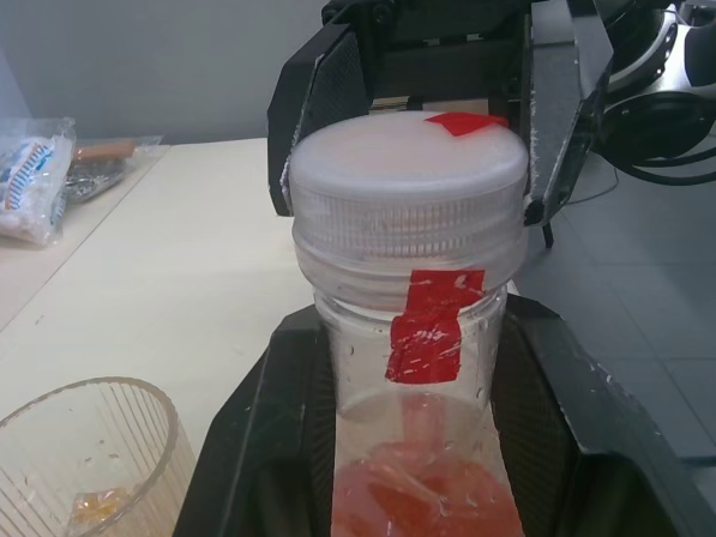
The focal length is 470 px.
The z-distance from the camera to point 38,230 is 449 millimeters.
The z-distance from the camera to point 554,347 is 67 millimeters.
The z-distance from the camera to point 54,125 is 481 millimeters.
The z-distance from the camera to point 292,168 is 74 millimeters.
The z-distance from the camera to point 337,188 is 66 millimeters.
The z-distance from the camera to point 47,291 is 395 millimeters.
